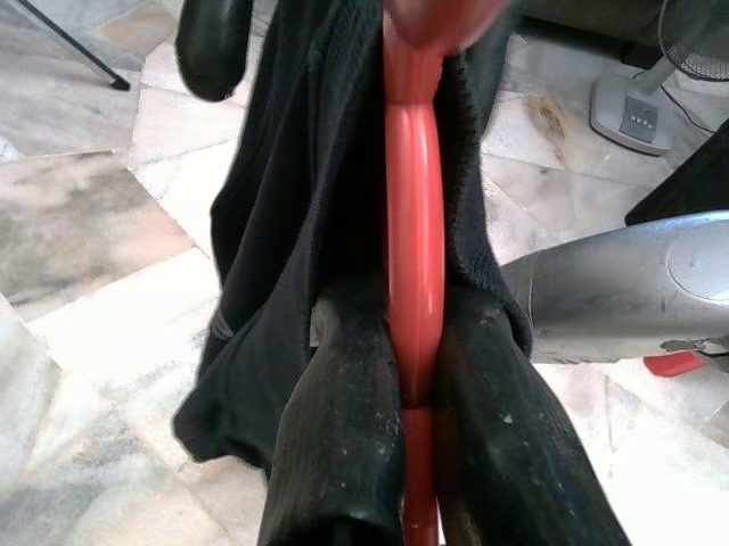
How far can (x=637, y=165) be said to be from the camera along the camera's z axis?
1299 millimetres

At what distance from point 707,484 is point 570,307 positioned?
92.5 centimetres

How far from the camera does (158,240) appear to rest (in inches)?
36.06

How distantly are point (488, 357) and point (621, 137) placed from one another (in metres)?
1.477

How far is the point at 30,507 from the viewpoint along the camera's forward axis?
0.694 meters

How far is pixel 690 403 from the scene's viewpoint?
1.001 metres

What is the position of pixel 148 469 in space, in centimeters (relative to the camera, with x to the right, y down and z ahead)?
(-35.8, 31.7, 74.3)

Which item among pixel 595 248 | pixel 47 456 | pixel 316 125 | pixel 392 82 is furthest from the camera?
pixel 47 456

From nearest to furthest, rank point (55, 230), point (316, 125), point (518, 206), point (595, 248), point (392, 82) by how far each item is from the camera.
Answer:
point (392, 82) < point (316, 125) < point (595, 248) < point (55, 230) < point (518, 206)

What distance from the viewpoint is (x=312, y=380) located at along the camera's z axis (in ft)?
0.213

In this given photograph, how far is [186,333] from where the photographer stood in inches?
33.33

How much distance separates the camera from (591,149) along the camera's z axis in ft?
4.239

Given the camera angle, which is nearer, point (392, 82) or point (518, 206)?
point (392, 82)

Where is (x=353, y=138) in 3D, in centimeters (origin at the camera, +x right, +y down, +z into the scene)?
(-0.3, -2.4, 8.0)

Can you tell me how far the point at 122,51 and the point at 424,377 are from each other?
1327mm

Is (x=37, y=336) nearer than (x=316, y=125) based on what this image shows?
No

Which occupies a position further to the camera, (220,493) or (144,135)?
(144,135)

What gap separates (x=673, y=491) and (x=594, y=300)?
0.875 m

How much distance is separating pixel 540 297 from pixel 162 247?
0.797 meters

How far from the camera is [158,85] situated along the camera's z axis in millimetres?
1086

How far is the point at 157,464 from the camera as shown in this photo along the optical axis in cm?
74.8

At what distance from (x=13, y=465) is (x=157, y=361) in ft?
0.820

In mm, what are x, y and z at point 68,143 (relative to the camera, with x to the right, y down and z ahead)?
(-640, -277, 974)
